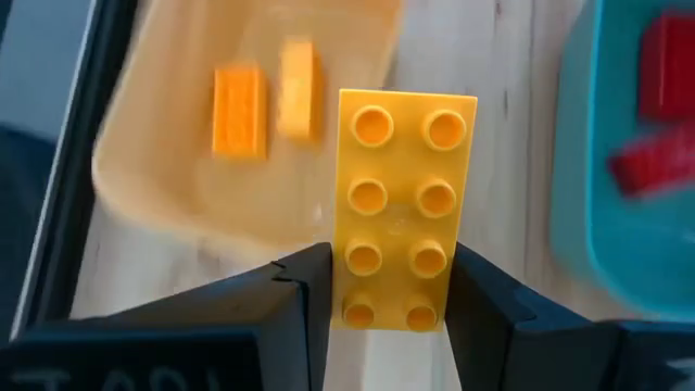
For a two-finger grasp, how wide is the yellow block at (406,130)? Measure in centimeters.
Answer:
3.1 centimeters
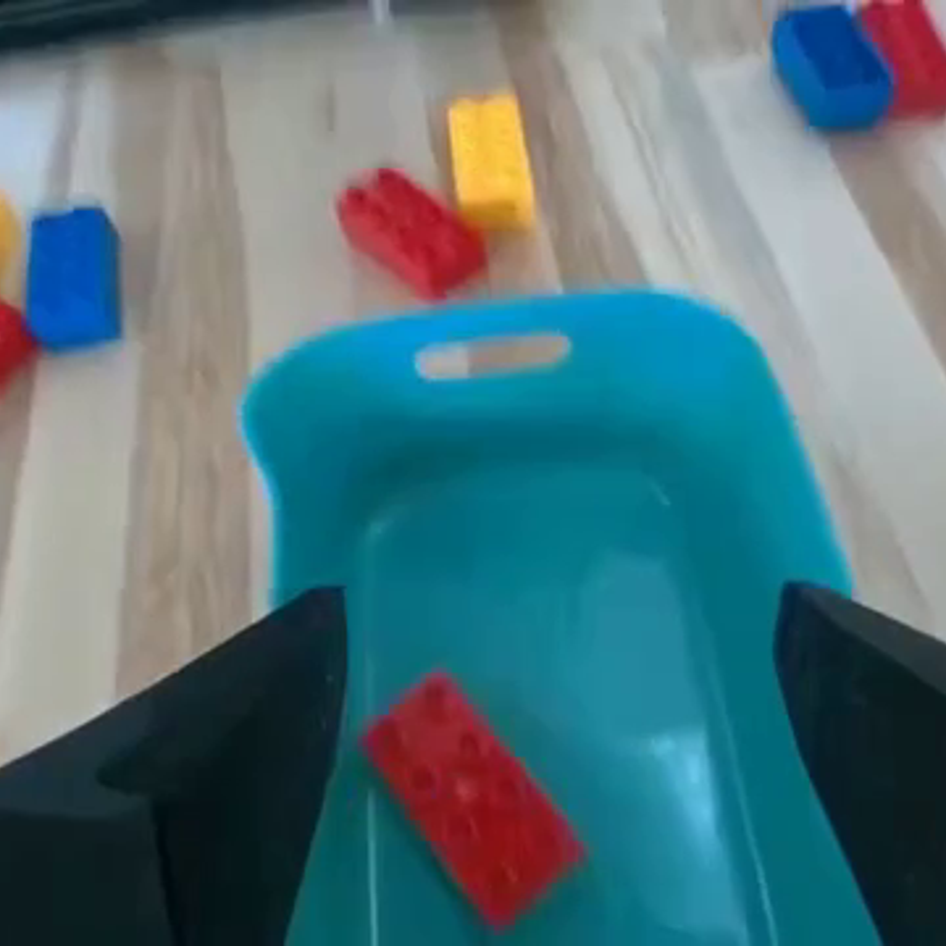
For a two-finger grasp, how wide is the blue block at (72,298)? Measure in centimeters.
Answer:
3.5 centimeters
